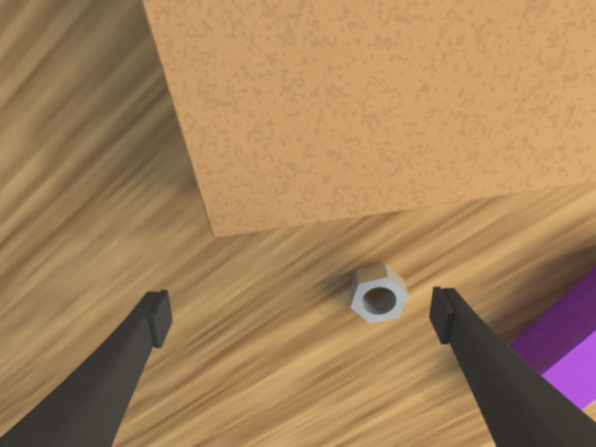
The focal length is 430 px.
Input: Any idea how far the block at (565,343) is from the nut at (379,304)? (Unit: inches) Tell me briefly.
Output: I get 2.7in.
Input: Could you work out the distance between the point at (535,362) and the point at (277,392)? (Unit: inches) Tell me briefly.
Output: About 4.3in apart.
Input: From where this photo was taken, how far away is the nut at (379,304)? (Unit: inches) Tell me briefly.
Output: I'd say 6.7in.
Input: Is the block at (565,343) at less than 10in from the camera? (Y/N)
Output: Y
